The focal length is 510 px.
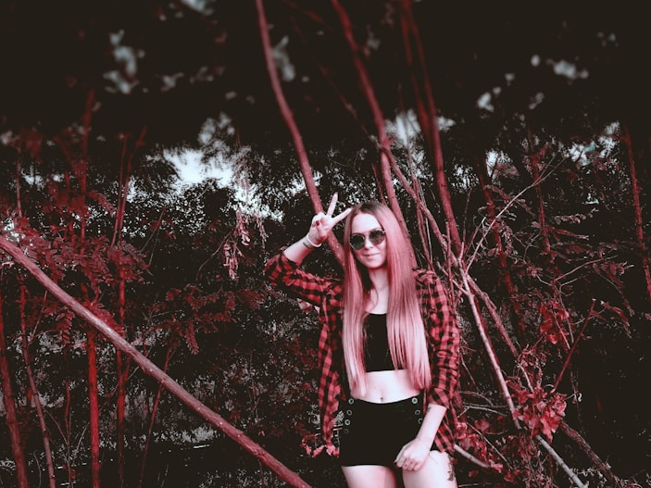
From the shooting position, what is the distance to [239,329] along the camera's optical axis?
4.19 metres

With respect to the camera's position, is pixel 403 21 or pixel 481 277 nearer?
pixel 403 21

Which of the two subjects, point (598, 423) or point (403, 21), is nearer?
point (403, 21)

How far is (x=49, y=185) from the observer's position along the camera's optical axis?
9.58 ft

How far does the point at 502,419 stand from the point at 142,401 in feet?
12.2

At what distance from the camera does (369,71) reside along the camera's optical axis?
123cm

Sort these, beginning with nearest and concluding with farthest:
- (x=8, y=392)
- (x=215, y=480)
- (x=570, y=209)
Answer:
(x=8, y=392) < (x=570, y=209) < (x=215, y=480)

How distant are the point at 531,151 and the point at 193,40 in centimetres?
203

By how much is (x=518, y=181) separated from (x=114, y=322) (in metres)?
2.83

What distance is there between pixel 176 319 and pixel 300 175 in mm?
1390

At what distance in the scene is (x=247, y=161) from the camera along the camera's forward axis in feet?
7.63

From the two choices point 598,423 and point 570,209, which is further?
point 598,423

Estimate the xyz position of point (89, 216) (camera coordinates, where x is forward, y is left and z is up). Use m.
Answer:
(3.48, 1.63, 0.19)

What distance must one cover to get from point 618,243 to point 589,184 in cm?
80

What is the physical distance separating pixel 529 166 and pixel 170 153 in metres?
2.37

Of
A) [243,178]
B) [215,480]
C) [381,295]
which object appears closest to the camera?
[381,295]

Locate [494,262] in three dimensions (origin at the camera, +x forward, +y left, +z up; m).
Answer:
(3.54, -1.16, -0.13)

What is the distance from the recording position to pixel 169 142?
5.29 ft

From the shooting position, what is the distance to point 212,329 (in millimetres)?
3531

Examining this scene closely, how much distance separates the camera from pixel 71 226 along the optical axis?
3.13 metres

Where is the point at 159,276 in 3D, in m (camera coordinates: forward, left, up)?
(4.04, 1.33, -0.26)

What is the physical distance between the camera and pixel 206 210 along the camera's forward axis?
408cm

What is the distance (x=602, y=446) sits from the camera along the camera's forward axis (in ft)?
14.8
